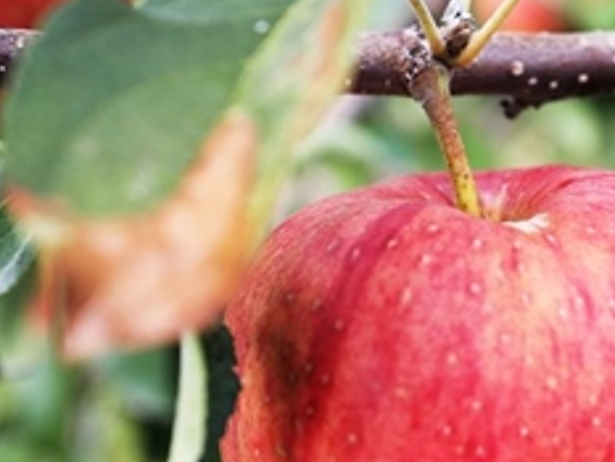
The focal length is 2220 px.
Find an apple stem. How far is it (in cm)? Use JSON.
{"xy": [447, 130], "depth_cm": 30.3}
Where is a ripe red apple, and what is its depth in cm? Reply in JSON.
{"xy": [486, 442], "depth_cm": 29.2}
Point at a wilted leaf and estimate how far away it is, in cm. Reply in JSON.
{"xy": [220, 180], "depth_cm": 24.6}
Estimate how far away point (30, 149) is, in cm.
24.5
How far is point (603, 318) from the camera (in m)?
0.29
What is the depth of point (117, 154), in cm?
24.7
